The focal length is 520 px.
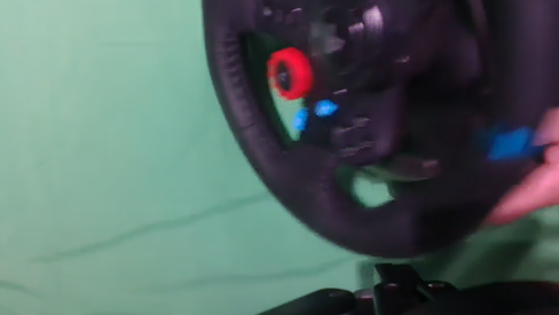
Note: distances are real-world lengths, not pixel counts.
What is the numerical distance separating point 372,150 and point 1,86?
373 millimetres

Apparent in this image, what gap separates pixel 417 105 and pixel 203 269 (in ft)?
0.894

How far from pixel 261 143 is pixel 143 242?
18.5 centimetres

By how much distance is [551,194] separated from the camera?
313 millimetres

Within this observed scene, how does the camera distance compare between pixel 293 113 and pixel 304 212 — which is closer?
pixel 304 212

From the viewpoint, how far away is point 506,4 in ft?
0.870

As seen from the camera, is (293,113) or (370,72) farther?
(293,113)

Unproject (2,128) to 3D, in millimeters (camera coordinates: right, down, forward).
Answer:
(-262, -27, 510)

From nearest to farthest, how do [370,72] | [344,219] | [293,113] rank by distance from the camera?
[370,72] < [344,219] < [293,113]

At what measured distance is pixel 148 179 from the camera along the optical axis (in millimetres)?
502

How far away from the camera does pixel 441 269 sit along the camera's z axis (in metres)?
0.484

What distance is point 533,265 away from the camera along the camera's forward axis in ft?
1.556

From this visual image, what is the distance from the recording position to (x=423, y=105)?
34.3cm

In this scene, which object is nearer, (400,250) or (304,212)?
(400,250)

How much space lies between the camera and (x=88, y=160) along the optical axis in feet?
1.659

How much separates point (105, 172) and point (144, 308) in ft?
0.453

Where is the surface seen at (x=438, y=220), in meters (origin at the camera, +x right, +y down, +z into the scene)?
(0.097, 0.038, 0.312)

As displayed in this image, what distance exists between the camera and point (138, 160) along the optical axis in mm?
501

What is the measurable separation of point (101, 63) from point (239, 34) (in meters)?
0.176

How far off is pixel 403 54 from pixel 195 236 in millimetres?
293

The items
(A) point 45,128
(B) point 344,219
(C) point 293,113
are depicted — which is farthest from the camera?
(A) point 45,128

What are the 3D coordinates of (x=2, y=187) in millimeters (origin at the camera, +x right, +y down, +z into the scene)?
(-266, 29, 516)

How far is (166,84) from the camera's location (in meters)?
0.491
